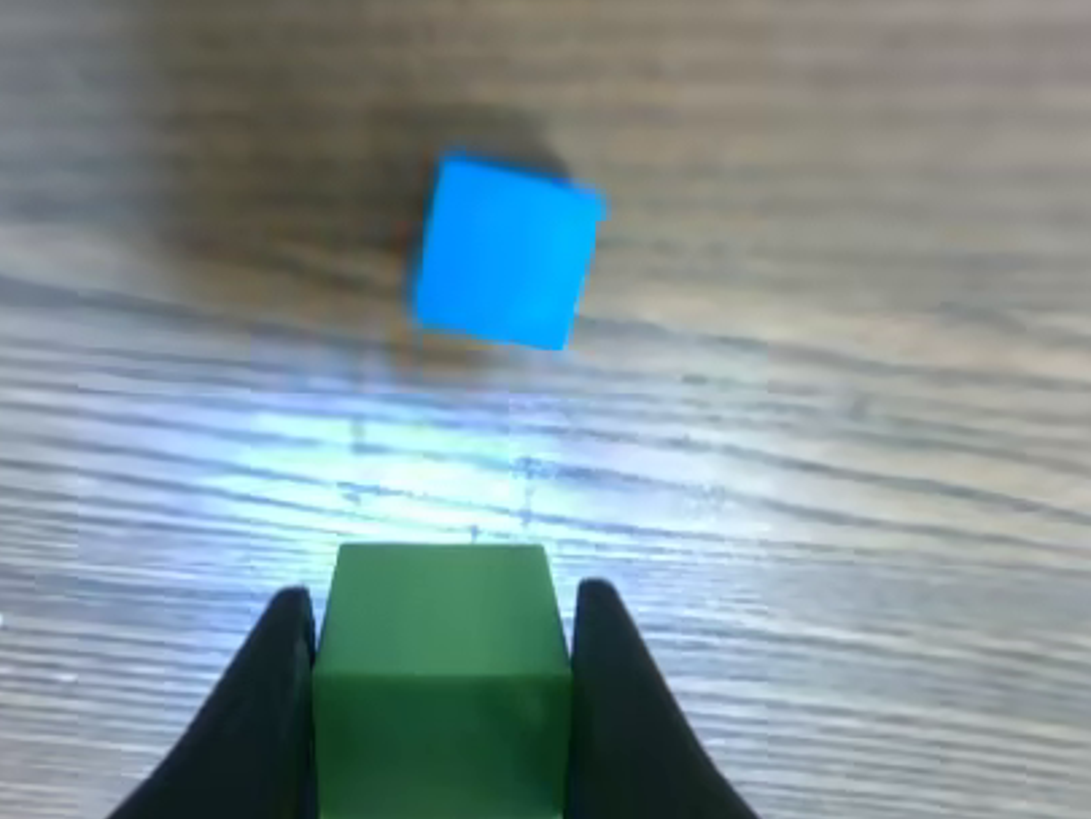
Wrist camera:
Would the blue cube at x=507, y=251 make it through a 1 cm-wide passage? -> no
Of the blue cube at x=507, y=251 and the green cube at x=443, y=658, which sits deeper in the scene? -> blue cube
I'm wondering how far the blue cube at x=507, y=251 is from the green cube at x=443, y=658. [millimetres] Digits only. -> 73
